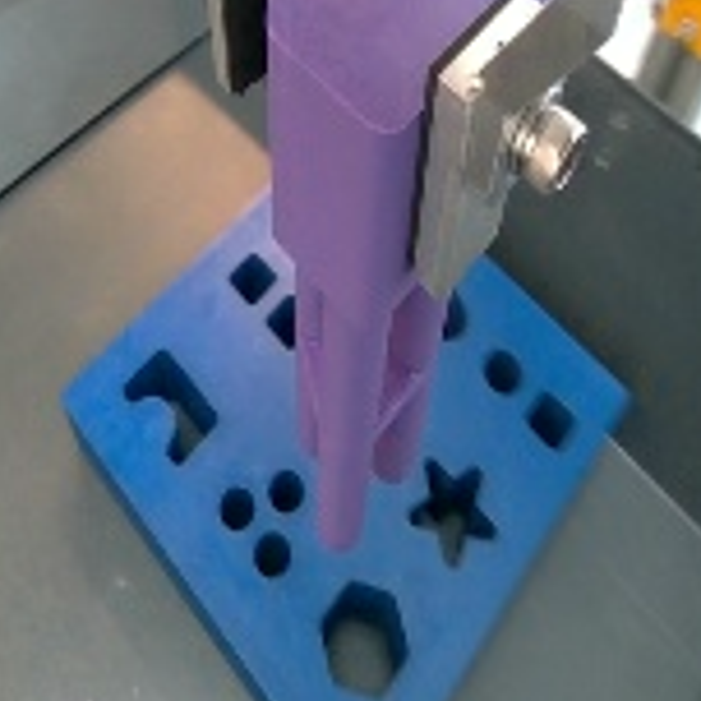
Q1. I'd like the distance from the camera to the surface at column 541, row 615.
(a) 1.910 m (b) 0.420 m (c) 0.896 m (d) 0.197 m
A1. b

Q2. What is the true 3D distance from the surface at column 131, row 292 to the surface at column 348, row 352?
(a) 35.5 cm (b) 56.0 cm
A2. a

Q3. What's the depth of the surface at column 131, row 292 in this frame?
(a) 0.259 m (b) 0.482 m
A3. b

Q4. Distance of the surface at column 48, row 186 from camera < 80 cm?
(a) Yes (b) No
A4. a

